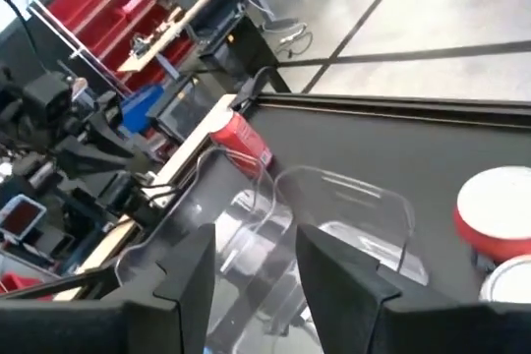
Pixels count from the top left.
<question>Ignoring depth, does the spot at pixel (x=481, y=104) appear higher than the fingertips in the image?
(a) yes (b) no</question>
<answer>(a) yes</answer>
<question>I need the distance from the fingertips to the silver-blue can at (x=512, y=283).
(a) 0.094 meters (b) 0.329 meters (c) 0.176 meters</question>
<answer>(c) 0.176 meters</answer>
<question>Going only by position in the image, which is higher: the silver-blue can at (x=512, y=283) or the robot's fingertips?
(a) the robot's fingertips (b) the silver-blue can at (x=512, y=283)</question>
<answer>(a) the robot's fingertips</answer>
